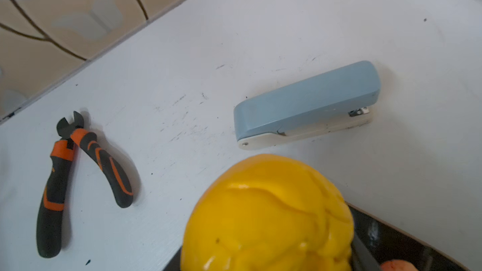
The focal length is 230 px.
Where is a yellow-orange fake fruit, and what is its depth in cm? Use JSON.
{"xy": [270, 228], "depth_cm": 6.5}
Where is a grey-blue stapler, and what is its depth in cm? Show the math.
Pixel: (322, 104)
Edge pixels: (235, 133), (380, 86)
Size in pixels = √((380 − 235)² + (133 − 86)²) = 152 px
Actual size ≈ 13.9 cm
Distance = focal length × actual size ÷ size in pixels = 230 × 13.9 ÷ 152 = 21.0 cm
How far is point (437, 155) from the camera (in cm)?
23.1
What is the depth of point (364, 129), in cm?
25.1
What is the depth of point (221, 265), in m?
0.061
